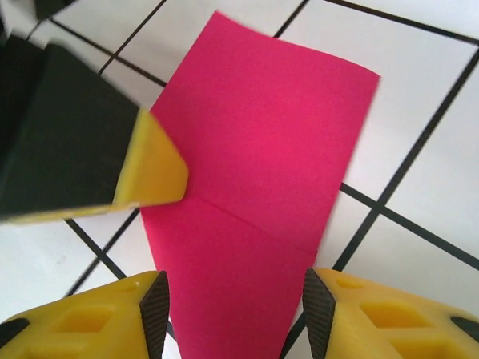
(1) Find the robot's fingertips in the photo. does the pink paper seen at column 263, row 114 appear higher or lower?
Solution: In the photo, the pink paper seen at column 263, row 114 appears higher than the robot's fingertips.
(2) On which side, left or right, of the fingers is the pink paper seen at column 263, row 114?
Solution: My answer: right.
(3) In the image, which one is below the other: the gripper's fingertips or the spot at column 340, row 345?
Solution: The spot at column 340, row 345 appears below the gripper's fingertips in the image.
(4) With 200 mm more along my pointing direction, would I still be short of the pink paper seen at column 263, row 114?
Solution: nope
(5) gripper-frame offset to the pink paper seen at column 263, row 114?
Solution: Go 16 mm to the right, 22 mm up and 101 mm forward.
